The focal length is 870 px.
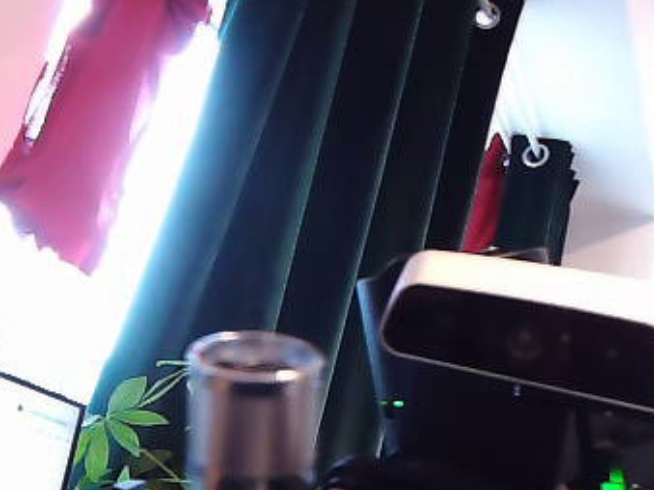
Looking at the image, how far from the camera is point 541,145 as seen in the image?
2329 mm

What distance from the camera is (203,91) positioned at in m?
1.058

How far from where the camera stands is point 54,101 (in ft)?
2.702

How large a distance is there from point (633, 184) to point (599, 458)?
225.3 cm

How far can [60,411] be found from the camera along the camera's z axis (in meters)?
0.710

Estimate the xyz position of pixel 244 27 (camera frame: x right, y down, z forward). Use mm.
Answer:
(-102, -262, 1096)

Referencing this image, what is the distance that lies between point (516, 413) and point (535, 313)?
0.037 m

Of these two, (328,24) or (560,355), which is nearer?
(560,355)

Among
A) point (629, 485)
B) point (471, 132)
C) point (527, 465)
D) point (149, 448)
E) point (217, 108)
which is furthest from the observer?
point (471, 132)

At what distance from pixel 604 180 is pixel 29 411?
2013mm

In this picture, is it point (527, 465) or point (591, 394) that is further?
point (527, 465)

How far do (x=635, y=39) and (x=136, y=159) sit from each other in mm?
1350

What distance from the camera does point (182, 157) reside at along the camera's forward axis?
101.5 centimetres

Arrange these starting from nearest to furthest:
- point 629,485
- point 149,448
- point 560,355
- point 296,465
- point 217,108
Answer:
point 296,465 < point 560,355 < point 629,485 < point 149,448 < point 217,108

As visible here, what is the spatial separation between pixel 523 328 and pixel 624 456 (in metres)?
0.094

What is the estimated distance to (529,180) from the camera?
230.7 cm

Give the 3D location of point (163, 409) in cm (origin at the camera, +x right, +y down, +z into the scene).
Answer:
(-17.2, 17.3, 89.5)

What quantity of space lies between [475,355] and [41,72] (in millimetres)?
709

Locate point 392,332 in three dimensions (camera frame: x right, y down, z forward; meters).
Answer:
(0.018, 0.024, 0.237)

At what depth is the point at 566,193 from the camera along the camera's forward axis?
2.337m

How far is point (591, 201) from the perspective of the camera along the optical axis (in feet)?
8.288

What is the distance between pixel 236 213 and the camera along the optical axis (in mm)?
1064

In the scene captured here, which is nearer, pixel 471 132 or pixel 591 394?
pixel 591 394
